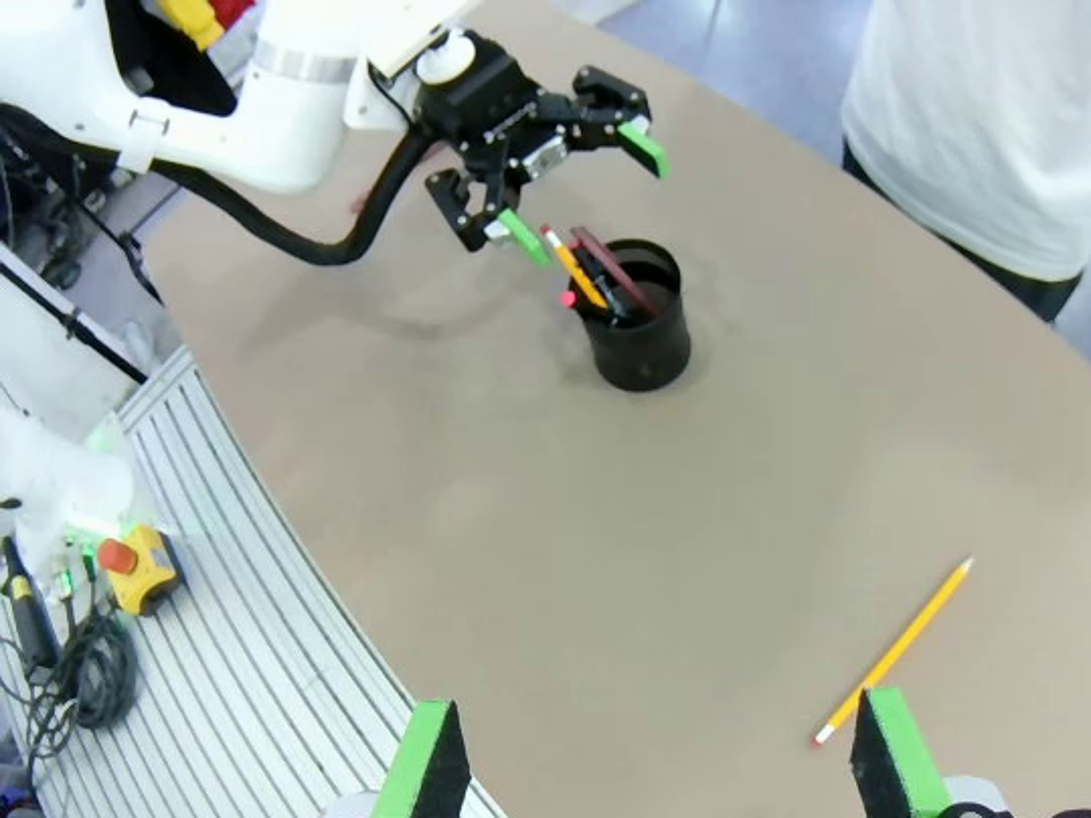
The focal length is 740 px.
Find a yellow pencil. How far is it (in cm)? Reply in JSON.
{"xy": [956, 578], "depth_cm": 51.5}
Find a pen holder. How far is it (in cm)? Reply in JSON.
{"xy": [644, 345], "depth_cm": 53.0}
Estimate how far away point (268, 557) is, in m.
0.742
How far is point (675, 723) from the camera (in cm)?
51.3
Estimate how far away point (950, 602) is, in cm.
51.4
